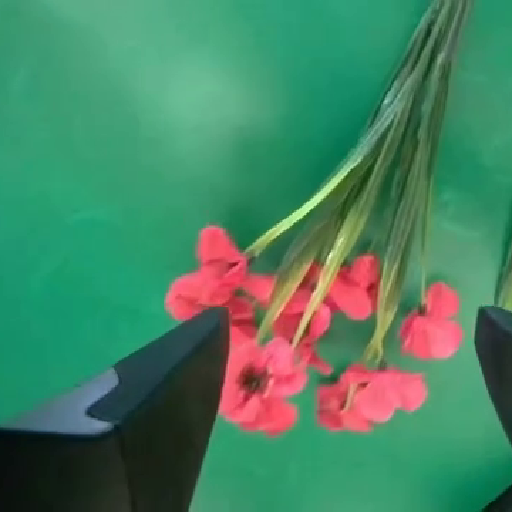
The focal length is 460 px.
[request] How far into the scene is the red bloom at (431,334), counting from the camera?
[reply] 198 mm
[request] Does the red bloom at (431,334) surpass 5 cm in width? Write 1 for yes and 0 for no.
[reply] 0
